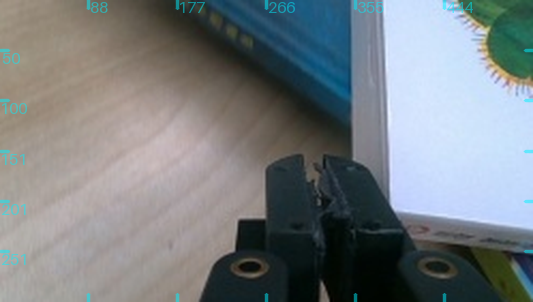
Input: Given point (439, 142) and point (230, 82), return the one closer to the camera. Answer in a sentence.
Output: Of point (439, 142) and point (230, 82), the one in front from the camera's view is point (439, 142).
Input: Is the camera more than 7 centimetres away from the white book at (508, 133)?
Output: yes
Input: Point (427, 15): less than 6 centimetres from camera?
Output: no
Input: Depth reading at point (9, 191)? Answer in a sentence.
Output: In camera coordinates, point (9, 191) has a depth of 11.5 centimetres.
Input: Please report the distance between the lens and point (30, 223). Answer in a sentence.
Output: From the viewpoint of this photo, point (30, 223) is 11.3 centimetres away.
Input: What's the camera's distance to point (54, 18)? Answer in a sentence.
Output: Seen from the camera, point (54, 18) lies at a depth of 13.9 centimetres.
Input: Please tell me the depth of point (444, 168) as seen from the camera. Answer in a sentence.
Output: Seen from the camera, point (444, 168) lies at a depth of 10.2 centimetres.
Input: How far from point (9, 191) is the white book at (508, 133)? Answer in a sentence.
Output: The white book at (508, 133) and point (9, 191) sit about 12.2 centimetres from each other.
